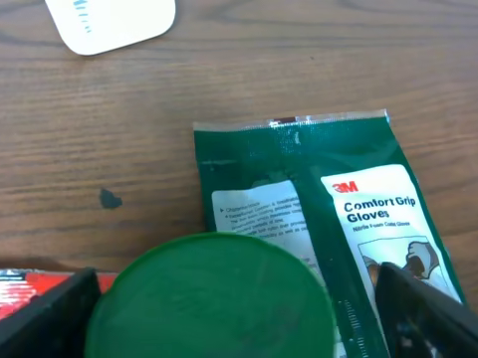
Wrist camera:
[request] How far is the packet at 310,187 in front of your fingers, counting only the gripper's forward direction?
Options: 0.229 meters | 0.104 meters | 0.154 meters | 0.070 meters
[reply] 0.104 meters
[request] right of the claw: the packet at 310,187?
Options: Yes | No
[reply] Yes
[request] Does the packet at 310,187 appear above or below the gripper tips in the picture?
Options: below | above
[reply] above
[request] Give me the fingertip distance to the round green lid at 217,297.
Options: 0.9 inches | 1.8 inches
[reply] 0.9 inches
